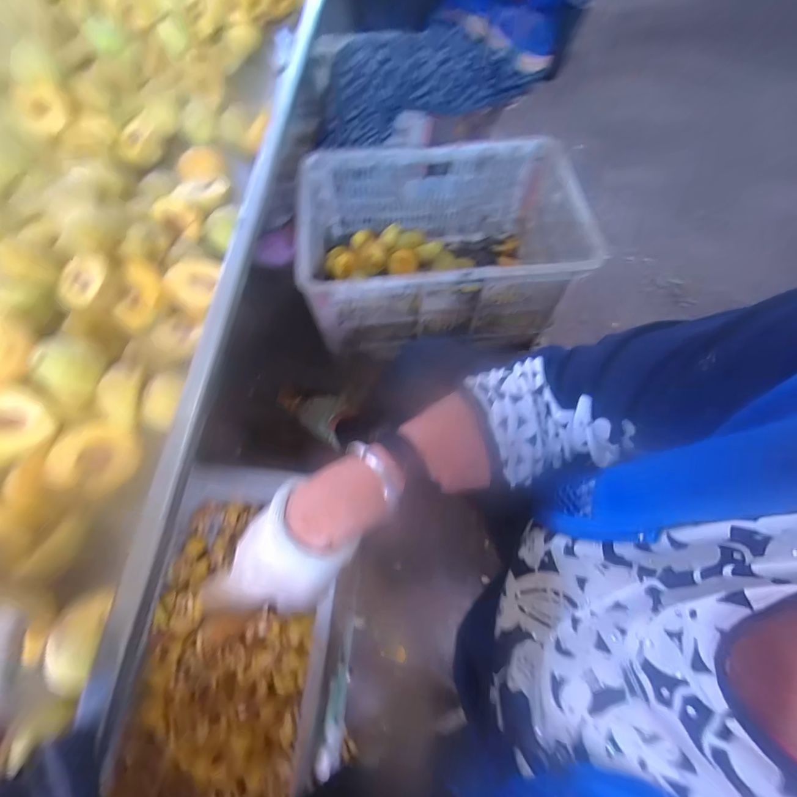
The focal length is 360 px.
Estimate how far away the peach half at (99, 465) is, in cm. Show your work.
Edge pixels: (44, 461), (141, 461)
Actual size ≈ 9.0 cm
Size in the image = 141 - 44 = 97 px
Distance = focal length · actual size / size in the image = 360 · 9.0 / 97 = 33.4 cm
